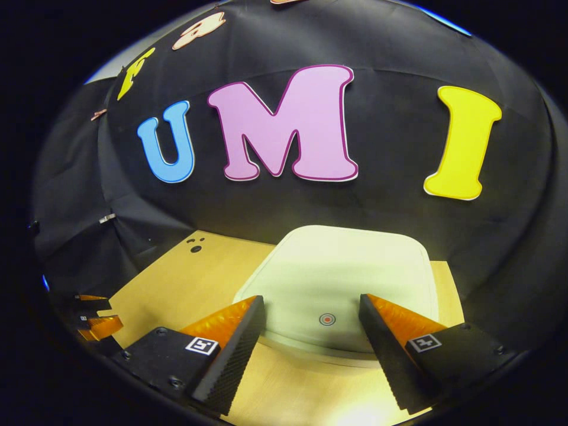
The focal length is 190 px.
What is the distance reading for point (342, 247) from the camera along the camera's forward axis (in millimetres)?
241

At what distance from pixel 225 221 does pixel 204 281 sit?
0.260m

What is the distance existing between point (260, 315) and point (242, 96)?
18.40 inches

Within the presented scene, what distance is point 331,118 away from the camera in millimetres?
330

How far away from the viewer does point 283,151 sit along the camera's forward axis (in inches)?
16.34

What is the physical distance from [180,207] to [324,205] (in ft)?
2.004

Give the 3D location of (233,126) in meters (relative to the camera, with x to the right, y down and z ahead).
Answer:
(-0.132, -0.240, 0.415)

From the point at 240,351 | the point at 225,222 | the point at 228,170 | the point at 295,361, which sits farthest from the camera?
the point at 225,222

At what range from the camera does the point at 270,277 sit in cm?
20.8

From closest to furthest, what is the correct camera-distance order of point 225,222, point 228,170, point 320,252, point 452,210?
point 320,252 → point 452,210 → point 228,170 → point 225,222

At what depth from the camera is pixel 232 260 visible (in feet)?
2.119

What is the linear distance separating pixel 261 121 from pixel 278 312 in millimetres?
412

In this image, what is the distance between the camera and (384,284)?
167 millimetres

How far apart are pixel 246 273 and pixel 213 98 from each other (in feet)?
1.932

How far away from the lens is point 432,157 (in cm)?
28.5

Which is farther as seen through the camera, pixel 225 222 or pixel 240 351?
pixel 225 222

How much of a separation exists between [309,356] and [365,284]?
0.338 ft

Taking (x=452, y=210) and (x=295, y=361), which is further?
(x=452, y=210)

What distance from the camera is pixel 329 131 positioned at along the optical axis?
348 millimetres

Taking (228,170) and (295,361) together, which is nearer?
(295,361)

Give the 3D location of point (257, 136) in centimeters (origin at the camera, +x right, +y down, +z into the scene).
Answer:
(-6.7, -20.2, 41.2)

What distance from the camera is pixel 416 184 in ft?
1.108

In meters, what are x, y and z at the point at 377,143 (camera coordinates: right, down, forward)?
(0.183, -0.162, 0.325)
